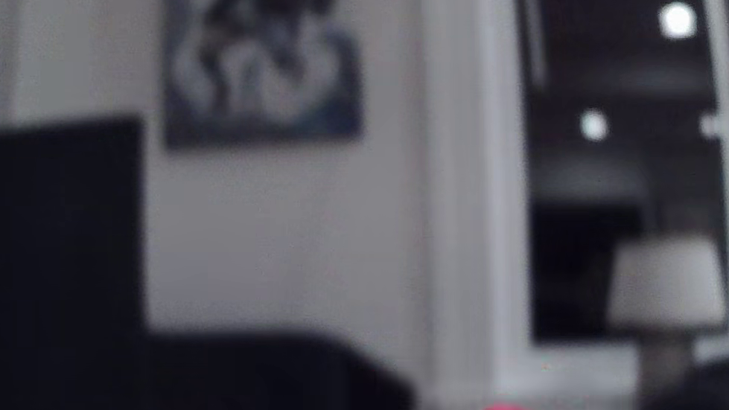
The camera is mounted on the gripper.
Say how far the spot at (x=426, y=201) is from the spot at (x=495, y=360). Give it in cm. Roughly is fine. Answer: 28 cm
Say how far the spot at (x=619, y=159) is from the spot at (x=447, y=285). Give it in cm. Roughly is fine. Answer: 35 cm
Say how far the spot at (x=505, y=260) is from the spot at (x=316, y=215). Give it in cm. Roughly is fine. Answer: 31 cm
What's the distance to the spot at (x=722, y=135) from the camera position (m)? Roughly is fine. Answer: 1.45 m
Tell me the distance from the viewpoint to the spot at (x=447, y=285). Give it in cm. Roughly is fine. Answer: 145 cm
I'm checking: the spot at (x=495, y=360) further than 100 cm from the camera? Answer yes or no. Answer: Yes
